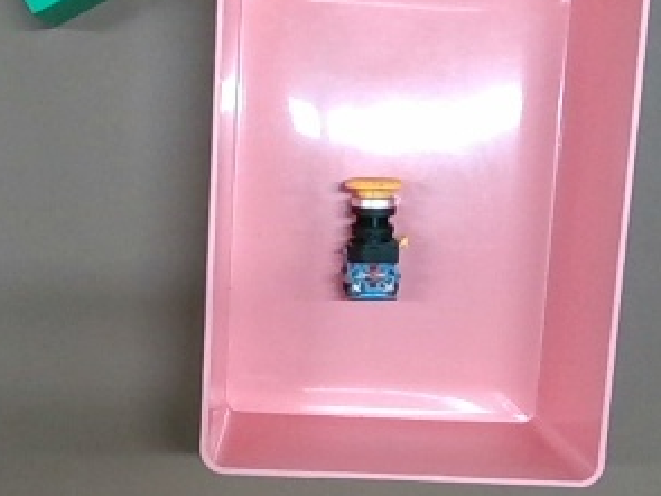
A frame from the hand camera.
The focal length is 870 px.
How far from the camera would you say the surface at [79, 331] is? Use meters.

approximately 0.588m

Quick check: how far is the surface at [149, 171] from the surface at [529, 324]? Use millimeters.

approximately 282mm

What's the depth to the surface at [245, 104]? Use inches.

approximately 23.0in

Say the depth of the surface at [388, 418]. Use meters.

approximately 0.605m

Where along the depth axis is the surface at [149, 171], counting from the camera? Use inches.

approximately 22.9in

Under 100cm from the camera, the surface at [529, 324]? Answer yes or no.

yes

